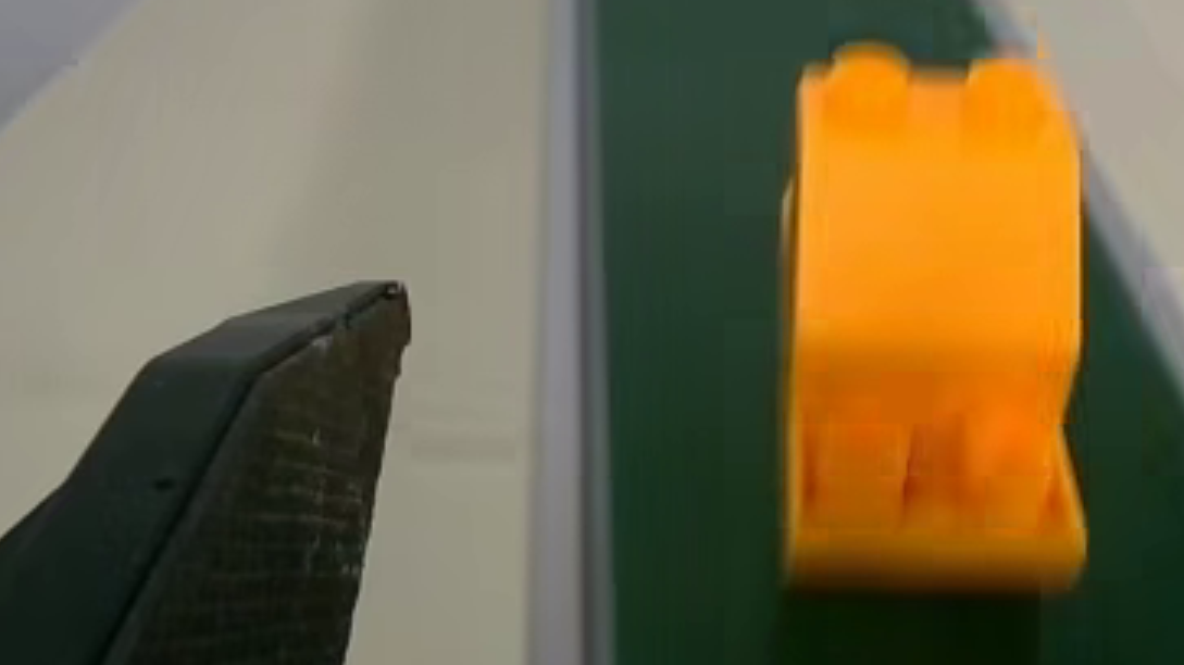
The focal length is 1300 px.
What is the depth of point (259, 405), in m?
0.07
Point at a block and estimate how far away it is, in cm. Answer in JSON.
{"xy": [937, 324], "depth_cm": 11.7}
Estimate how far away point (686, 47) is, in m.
0.23
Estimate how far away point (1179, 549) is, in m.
0.14
